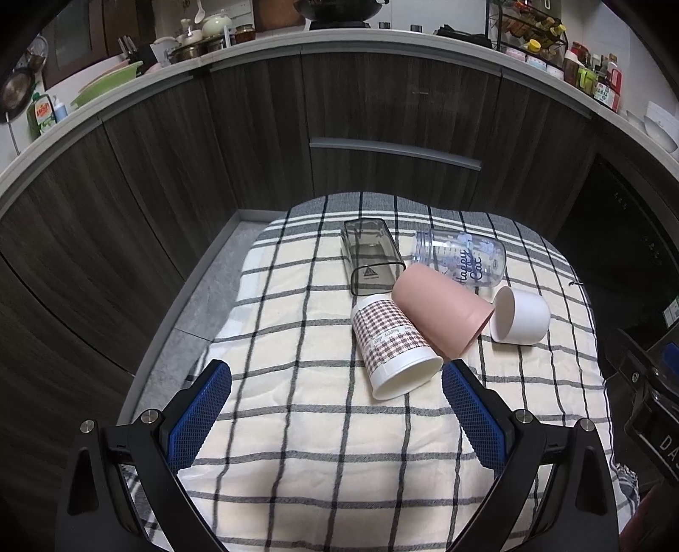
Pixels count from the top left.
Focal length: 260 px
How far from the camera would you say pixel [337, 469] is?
I'd say 0.207 metres.
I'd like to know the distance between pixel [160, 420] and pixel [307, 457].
Around 0.200 metres.
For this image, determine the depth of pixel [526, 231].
0.410 metres, roughly.
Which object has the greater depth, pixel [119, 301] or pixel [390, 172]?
Pixel [390, 172] is deeper.
